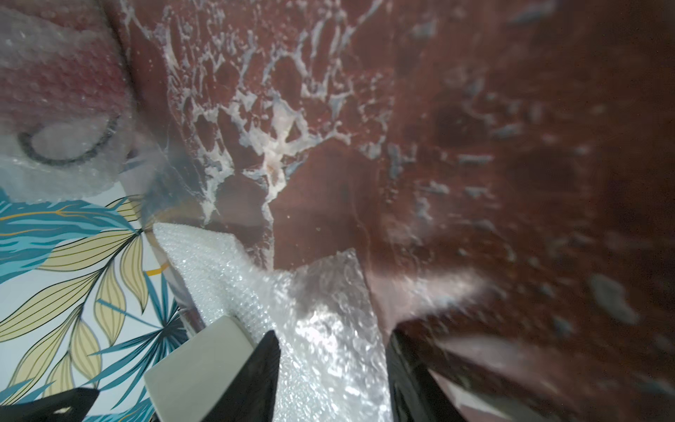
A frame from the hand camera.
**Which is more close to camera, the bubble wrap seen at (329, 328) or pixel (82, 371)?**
the bubble wrap seen at (329, 328)

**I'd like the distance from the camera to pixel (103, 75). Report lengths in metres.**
approx. 0.188 m

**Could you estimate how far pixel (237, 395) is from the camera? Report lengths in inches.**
approx. 2.5 in

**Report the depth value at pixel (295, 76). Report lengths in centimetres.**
approx. 8.2 cm

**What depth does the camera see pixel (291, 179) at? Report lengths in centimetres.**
approx. 10.5 cm

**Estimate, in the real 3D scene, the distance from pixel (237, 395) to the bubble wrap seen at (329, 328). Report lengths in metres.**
approx. 0.066 m

